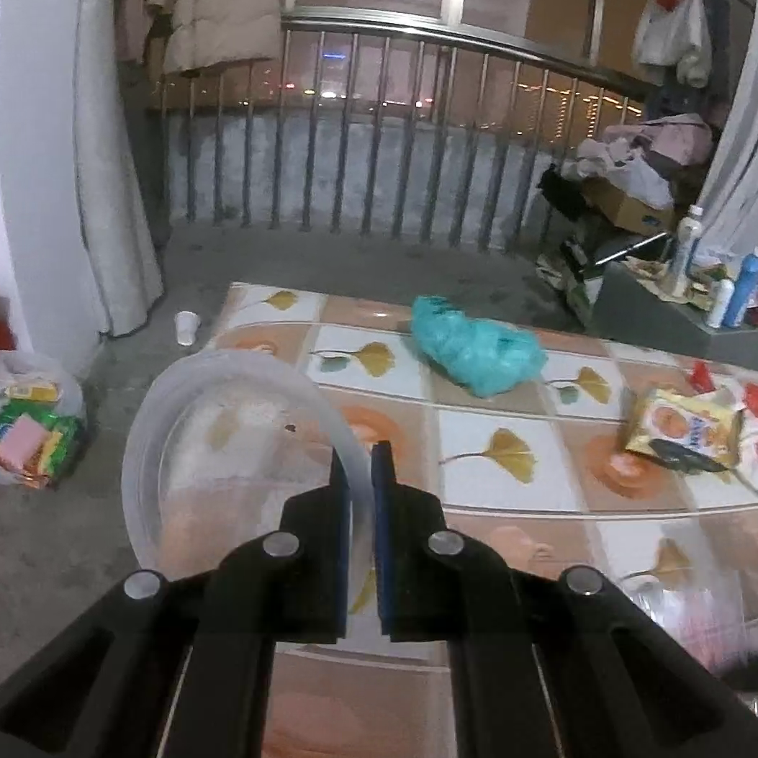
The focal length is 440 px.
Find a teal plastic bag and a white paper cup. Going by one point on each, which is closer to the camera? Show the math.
Teal plastic bag: at (473, 350), depth: about 32.6 cm
White paper cup: at (186, 327), depth: about 111.0 cm
Depths: 32.6 < 111.0
Answer: teal plastic bag
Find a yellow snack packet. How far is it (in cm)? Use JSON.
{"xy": [685, 430], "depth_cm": 26.5}
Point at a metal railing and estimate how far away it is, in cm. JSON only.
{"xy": [390, 156], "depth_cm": 193.6}
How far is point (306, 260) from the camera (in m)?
1.779
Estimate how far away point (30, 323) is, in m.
0.758
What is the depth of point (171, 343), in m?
1.160
